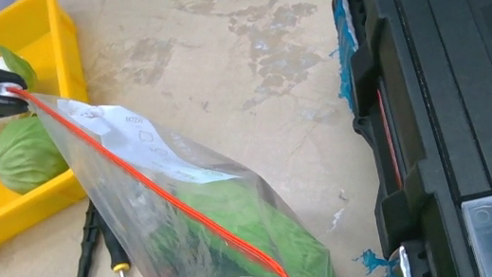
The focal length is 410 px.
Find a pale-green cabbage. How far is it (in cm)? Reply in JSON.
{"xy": [26, 159], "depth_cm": 48.0}
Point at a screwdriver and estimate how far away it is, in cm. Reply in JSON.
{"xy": [120, 269], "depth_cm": 46.5}
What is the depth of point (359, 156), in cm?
44.6
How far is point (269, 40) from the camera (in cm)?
54.4
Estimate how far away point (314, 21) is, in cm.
53.4
